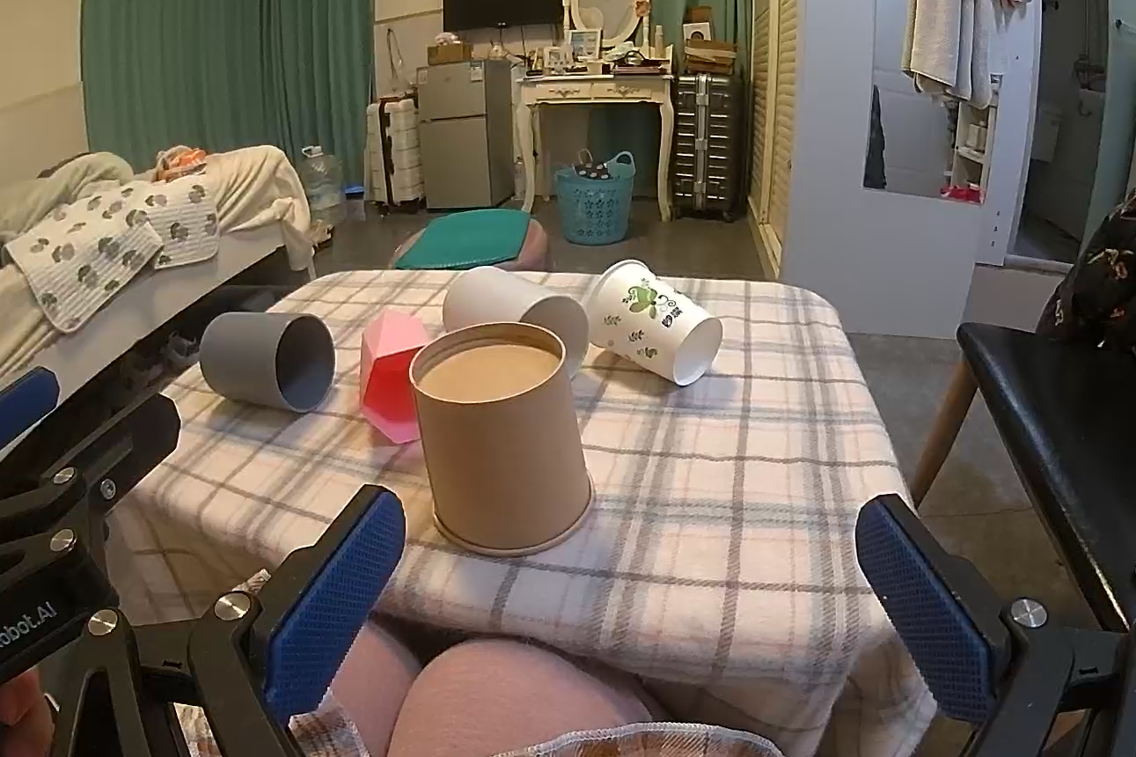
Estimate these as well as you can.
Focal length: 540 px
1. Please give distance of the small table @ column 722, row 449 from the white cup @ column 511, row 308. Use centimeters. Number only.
16.0
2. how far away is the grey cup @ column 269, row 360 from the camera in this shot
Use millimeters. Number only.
308
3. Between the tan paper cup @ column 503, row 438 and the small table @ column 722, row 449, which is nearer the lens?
tan paper cup
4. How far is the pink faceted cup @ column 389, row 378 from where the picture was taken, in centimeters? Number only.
30.2
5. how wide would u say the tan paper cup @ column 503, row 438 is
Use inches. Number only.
2.9
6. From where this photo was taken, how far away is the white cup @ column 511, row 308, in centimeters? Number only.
34.7
